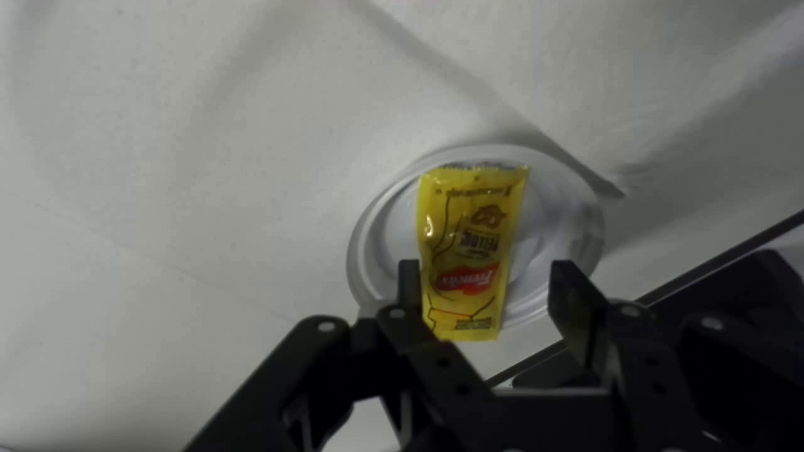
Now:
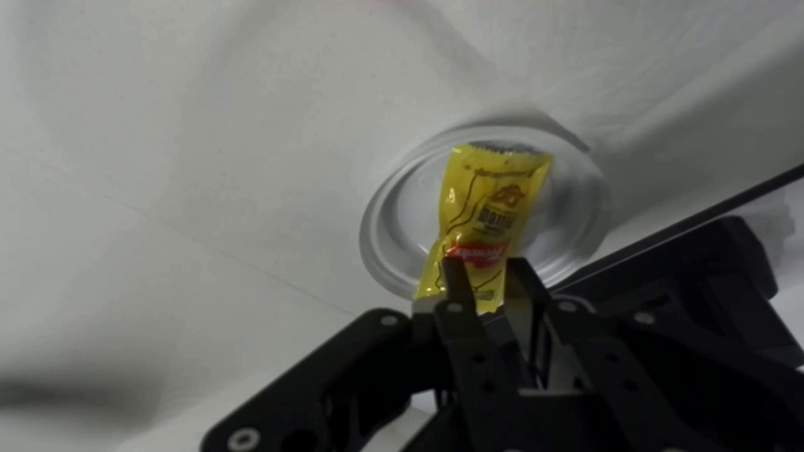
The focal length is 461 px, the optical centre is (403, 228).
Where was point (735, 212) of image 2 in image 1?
[767, 246]
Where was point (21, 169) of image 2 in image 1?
[94, 247]
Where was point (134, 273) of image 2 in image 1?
[188, 339]
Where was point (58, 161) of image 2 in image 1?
[129, 238]
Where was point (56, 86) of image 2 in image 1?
[135, 171]
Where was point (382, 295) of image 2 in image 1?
hidden
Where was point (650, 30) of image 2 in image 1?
[672, 87]
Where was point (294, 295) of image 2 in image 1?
hidden
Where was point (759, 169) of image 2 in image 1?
[785, 204]
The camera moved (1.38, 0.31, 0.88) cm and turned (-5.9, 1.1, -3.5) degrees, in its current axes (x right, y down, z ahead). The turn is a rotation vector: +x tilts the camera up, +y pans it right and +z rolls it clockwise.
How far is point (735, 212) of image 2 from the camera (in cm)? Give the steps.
In image 1: (767, 246)
Lens distortion: small
With the camera's turn undone = (767, 246) rotated by (5.9, -1.1, 3.5) degrees = (752, 220)
Disparity in x = 752 - 735 = 17 px
Pixels from centre = 752 - 403 = 349 px
Depth = (focal length * move right - pixels from centre * move ahead) / disparity = (461 * 1.38 - 349 * 0.88) / 17 = (636.18 - 307.12) / 17 = 329.06 / 17 = 19.4 cm
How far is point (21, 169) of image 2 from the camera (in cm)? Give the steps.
In image 1: (94, 247)
Lens distortion: small
With the camera's turn undone = (94, 247) rotated by (5.9, -1.1, 3.5) degrees = (81, 180)
Disparity in x = 81 - 21 = 60 px
Pixels from centre = 81 - 403 = -322 px
Depth = (focal length * move right - pixels from centre * move ahead) / disparity = (461 * 1.38 - (-322) * 0.88) / 60 = (636.18 - (-283.36)) / 60 = 919.54 / 60 = 15.3 cm
